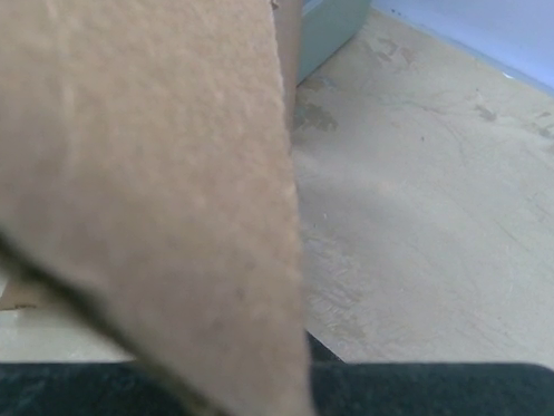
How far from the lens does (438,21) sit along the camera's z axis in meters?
0.547

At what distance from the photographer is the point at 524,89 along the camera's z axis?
0.493 meters

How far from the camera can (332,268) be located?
0.367 meters

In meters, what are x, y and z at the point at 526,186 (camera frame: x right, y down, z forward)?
(0.217, -0.019, 0.423)

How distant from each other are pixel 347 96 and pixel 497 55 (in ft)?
0.619

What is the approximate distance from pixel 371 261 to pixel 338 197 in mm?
62

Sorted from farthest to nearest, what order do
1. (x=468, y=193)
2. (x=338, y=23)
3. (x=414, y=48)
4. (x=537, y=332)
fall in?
(x=414, y=48)
(x=338, y=23)
(x=468, y=193)
(x=537, y=332)

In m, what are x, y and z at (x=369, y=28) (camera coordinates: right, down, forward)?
(0.102, -0.198, 0.533)

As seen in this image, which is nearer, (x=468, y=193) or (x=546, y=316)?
(x=546, y=316)

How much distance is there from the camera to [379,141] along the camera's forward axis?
17.37 inches

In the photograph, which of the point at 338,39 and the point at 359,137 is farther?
the point at 338,39

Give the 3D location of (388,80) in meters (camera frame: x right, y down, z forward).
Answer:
(0.112, -0.128, 0.487)

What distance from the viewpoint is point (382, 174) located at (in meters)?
0.420

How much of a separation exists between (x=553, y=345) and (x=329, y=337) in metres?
0.160

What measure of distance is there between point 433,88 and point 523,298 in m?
0.226

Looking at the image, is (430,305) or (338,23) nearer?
(430,305)

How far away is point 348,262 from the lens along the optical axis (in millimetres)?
370

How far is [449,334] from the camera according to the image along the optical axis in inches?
13.55

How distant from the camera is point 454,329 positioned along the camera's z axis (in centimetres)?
34.6

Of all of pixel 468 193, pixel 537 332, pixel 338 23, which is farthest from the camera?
pixel 338 23

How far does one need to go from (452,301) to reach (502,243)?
0.072 metres

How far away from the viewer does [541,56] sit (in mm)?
509

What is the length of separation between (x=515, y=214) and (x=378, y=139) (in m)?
0.132
